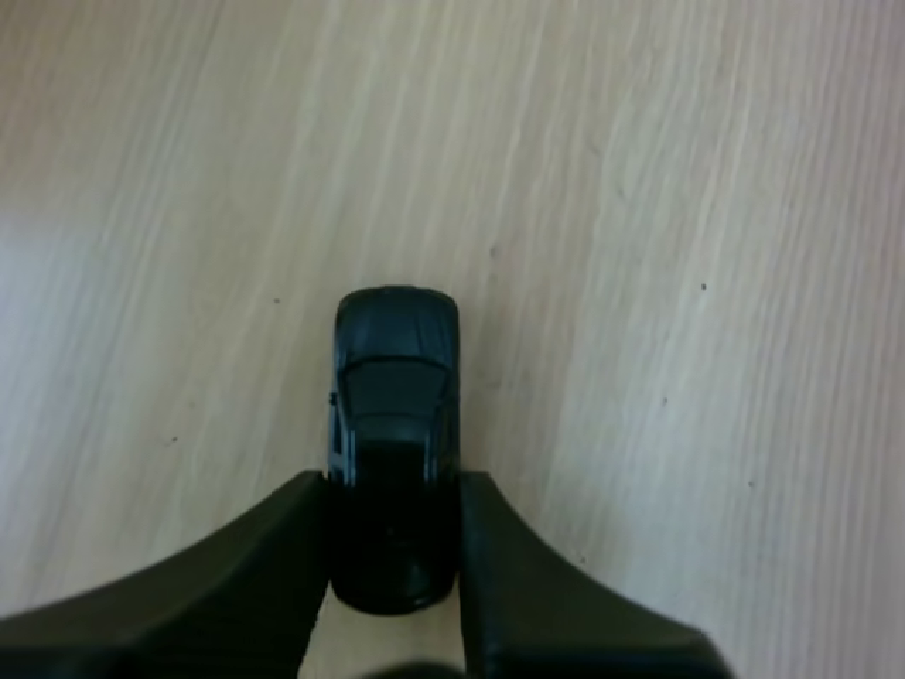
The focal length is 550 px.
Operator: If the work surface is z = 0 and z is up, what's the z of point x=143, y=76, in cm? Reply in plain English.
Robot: Its height is 0.0 centimeters.
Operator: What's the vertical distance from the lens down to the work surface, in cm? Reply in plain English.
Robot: The camera is at 13.0 centimeters.
